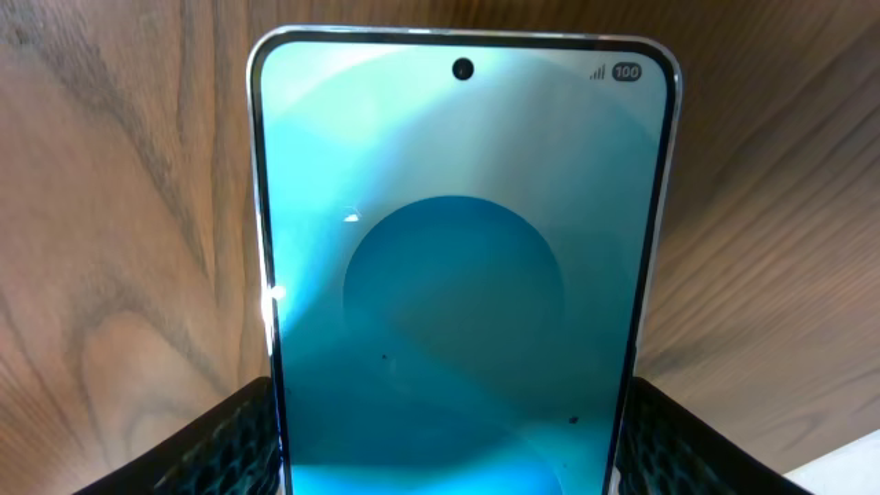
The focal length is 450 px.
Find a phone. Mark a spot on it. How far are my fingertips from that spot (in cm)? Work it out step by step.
Where the fingertips would meet: pixel (439, 406), depth ≈ 9.5 cm
Phone: pixel (462, 149), depth ≈ 7.4 cm
Forward = object depth - fingertip depth = 7.4 - 9.5 = -2.1 cm
Right of the fingertips ≈ 0.4 cm
Down from the fingertips ≈ -5.0 cm
Total distance = √(forward² + right² + down²) = √((-2.1)² + 0.4² + (-5.0)²) = 5.4 cm
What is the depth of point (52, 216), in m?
0.147
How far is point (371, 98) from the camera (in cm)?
7.2
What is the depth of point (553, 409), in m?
0.088
